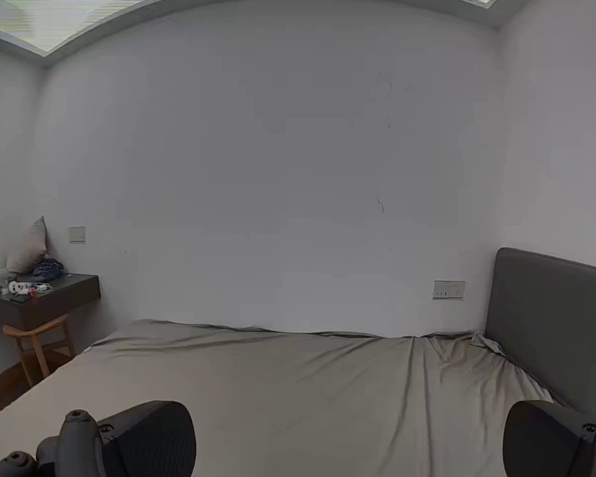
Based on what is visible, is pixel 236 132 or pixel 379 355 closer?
pixel 379 355

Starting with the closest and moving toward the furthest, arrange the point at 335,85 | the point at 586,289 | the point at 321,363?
the point at 586,289, the point at 321,363, the point at 335,85

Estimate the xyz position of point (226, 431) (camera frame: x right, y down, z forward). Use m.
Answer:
(-0.223, 0.519, 0.630)

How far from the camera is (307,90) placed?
1.235 metres

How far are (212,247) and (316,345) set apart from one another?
0.689 metres

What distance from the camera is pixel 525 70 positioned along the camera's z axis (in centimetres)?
90.5

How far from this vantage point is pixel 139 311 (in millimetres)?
1422

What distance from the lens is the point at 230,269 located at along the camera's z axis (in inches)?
52.77

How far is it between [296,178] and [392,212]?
1.560 feet

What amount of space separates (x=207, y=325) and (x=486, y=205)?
157.7cm

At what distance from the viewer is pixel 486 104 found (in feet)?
3.728

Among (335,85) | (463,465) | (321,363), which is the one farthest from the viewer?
(335,85)

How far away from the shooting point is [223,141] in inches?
51.00

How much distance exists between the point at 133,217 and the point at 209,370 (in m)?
0.934

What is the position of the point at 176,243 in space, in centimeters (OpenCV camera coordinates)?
(-62.8, 1.4, 136.1)

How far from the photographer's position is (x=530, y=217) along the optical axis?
964 mm

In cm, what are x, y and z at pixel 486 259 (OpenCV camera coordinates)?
(96.5, 8.6, 120.2)

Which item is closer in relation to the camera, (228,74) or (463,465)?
(463,465)

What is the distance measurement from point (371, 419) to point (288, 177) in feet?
3.421

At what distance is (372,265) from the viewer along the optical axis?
1.270 m

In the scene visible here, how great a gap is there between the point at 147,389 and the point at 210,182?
0.937m

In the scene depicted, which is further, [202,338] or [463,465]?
[202,338]

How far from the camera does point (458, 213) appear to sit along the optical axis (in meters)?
1.203
